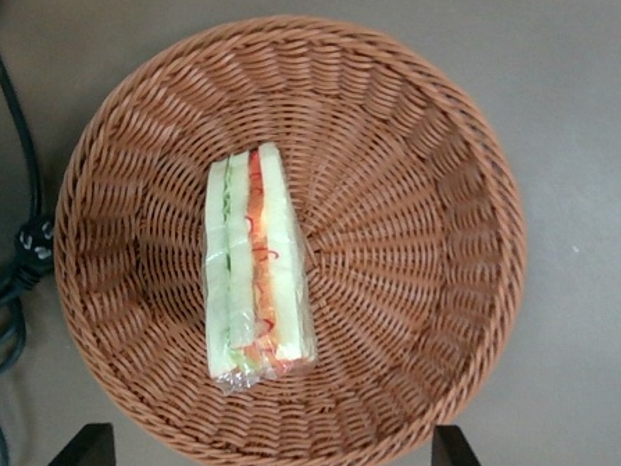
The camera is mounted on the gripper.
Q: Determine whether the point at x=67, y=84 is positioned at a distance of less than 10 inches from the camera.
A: no
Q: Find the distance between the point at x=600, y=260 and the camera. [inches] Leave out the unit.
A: 15.0
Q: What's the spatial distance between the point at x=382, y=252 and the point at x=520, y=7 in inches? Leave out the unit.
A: 7.4
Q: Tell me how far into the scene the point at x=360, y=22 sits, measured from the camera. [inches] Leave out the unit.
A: 14.5
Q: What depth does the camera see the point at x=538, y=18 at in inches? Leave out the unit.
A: 14.3
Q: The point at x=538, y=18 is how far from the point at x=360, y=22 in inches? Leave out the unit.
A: 4.7
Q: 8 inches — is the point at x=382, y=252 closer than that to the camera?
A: no
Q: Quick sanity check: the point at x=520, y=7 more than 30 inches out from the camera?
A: no
